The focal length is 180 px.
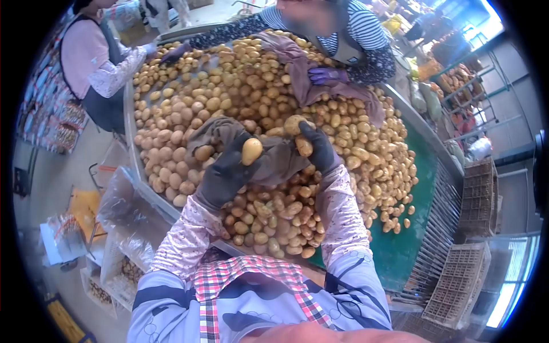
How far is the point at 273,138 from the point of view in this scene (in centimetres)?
52.0

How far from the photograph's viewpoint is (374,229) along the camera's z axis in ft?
2.11

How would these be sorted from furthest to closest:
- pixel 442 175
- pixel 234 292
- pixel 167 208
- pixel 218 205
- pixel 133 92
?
pixel 442 175
pixel 133 92
pixel 167 208
pixel 218 205
pixel 234 292

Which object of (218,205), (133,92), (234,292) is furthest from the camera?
(133,92)

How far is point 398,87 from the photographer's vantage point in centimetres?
188.6

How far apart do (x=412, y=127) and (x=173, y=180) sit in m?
1.11

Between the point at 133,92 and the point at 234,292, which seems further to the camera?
the point at 133,92

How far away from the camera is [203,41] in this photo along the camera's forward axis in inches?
20.14

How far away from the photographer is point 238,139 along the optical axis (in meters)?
0.35

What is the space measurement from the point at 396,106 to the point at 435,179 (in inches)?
19.68

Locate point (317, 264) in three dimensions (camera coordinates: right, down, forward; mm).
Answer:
(133, 320, 560)

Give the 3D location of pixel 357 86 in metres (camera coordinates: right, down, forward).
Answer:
(0.306, -0.350, 0.583)

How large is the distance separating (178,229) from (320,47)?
75.6 cm

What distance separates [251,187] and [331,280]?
356mm

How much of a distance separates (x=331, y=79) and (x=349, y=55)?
0.13 m

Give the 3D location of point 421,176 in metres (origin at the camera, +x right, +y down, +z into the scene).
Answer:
(0.781, 0.012, 0.736)

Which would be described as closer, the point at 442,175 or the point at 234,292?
the point at 234,292

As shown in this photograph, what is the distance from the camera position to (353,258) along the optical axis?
0.965 ft

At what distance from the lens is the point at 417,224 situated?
0.67 metres

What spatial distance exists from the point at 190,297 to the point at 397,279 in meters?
0.88

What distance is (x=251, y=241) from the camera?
0.51m

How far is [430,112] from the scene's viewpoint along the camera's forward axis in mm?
1630

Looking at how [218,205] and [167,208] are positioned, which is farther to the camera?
[167,208]
